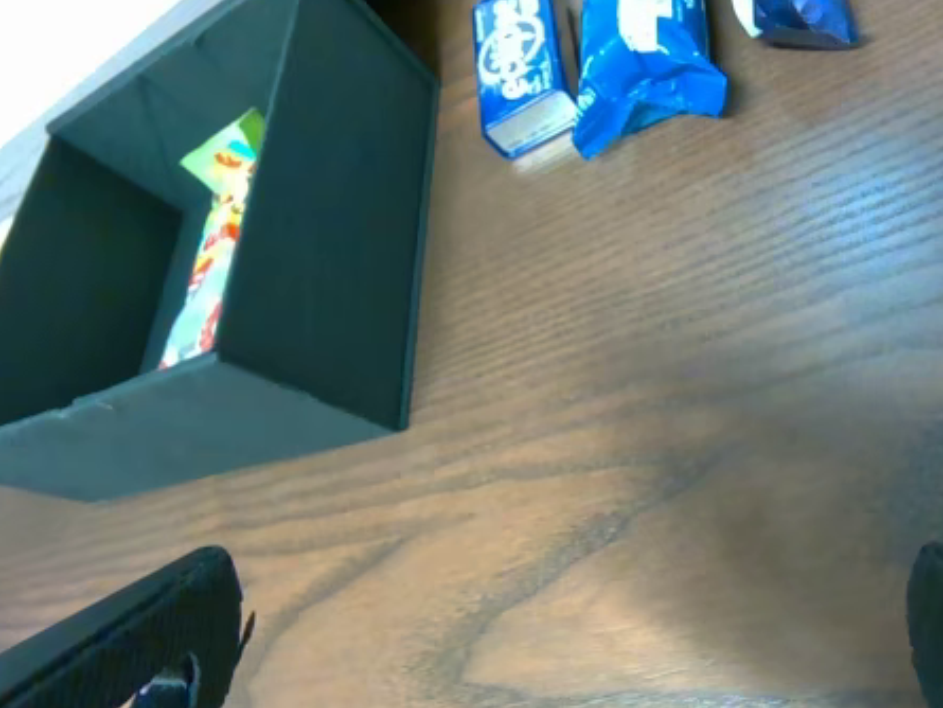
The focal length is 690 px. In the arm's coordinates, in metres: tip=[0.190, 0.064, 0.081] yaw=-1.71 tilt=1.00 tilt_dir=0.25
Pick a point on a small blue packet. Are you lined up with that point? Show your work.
Small blue packet: pixel (651, 79)
Going straight down, the gripper lands at: (762, 643)
Error right in the image ≈ -0.006 m
Error up in the image ≈ 0.169 m
Image right, in the arm's axes = (cos(yaw), sin(yaw)) = (cos(-1.71), sin(-1.71)) = (-0.139, -0.990)
Image up, in the arm's axes = (-sin(yaw), cos(yaw)) = (0.990, -0.139)
Move = error right · image right + error up · image up = -0.006 · (-0.139, -0.990) + 0.169 · (0.990, -0.139) = (0.168, -0.018) m
New position = tip + move = (0.190, 0.064) + (0.168, -0.018) = (0.358, 0.046) m
Length of the move = √(0.168² + (-0.018)²) = 0.169 m
Lined up (within 0.02 m)? 0.169 ≥ 0.02, so no
